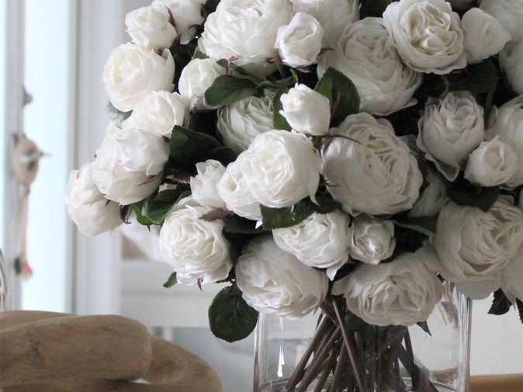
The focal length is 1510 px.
distance camera the white rose seen at 392,291
126 cm

So how far away from us is the green leaf seen at 195,149 in this picture?
131 cm

Say the depth of the white rose bouquet seen at 364,141.
124 cm

how far away is pixel 132,85 from the camera in this shot
135 cm

